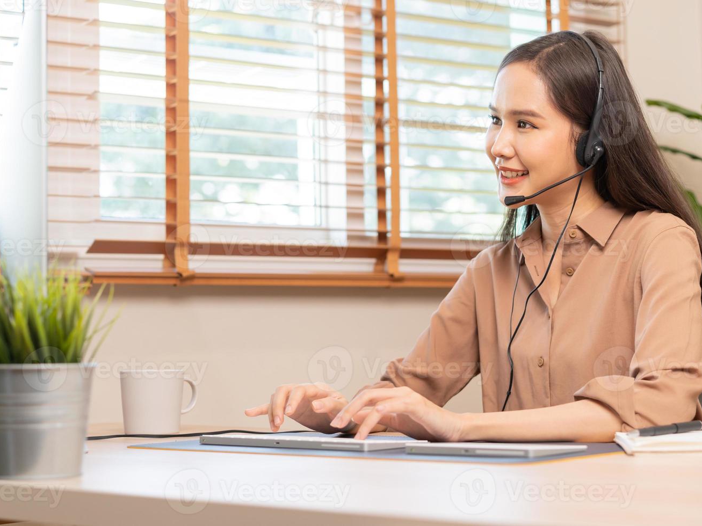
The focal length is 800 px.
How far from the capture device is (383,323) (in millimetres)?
2350

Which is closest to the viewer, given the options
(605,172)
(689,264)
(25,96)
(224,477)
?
(224,477)

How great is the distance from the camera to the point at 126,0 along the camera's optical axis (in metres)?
2.08

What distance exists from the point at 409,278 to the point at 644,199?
960 mm

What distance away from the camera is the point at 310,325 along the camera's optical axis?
2241mm

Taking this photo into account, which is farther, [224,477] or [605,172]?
[605,172]

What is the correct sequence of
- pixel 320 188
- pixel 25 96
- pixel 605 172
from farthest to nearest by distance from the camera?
pixel 320 188, pixel 605 172, pixel 25 96

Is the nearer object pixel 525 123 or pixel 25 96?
pixel 25 96

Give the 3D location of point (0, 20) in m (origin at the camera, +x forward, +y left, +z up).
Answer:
(1.94, 0.84, 0.58)

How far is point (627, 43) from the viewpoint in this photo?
2.83m

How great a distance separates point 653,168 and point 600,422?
61cm

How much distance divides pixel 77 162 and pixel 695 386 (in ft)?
4.97

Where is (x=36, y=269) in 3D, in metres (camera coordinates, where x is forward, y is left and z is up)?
(0.71, 0.27, -0.01)

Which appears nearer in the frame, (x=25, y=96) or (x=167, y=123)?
(x=25, y=96)

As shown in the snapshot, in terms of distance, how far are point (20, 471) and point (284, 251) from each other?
1552mm

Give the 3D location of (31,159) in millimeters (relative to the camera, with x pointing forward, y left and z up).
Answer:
(969, 381, 124)

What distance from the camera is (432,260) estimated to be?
96.4 inches

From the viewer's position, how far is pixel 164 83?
7.02 ft

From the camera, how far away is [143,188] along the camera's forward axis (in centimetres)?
210

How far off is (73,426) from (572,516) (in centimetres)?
42

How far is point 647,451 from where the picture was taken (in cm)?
89

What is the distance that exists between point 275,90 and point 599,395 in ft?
4.85

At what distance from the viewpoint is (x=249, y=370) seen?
84.9 inches
